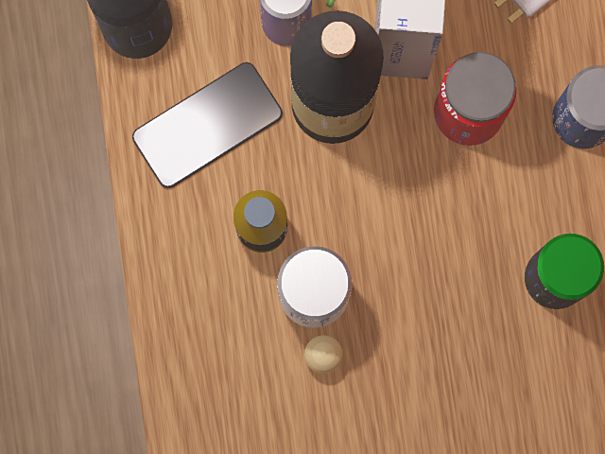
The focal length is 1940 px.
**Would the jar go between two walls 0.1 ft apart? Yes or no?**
no

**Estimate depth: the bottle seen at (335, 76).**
5.9 ft

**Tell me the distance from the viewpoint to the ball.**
6.5 ft

